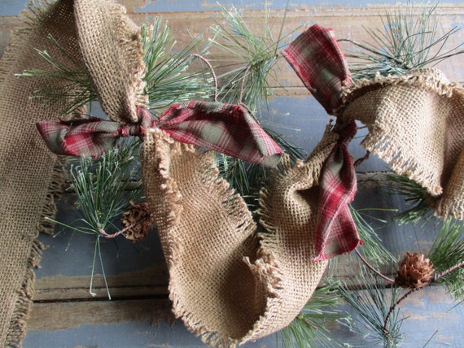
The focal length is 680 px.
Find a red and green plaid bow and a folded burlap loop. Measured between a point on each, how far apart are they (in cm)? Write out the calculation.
Red and green plaid bow: at (178, 125), depth ≈ 48.1 cm
Folded burlap loop: at (230, 243), depth ≈ 50.5 cm
Gap in the image plane ≈ 9.3 cm
Depth gap = 50.5 − 48.1 = 2.4 cm
Straight-line distance = √(gap in the image plane² + depth gap²) = √(9.3² + 2.4²) = 9.6 cm
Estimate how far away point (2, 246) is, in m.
0.54
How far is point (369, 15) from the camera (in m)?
0.61
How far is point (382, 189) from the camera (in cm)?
56.6
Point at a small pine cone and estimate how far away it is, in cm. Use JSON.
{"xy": [137, 221], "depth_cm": 51.9}
